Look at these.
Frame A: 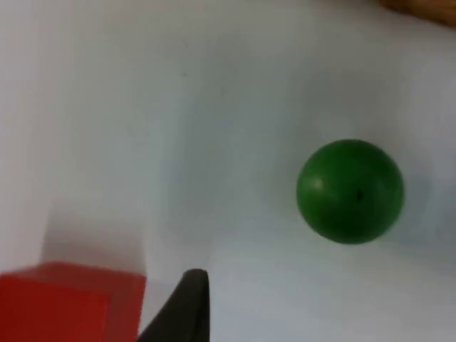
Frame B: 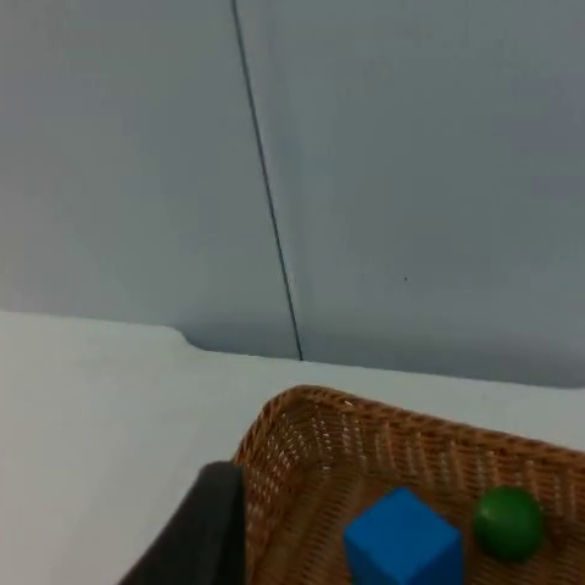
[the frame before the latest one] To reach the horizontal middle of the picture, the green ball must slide left.
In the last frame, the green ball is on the right.
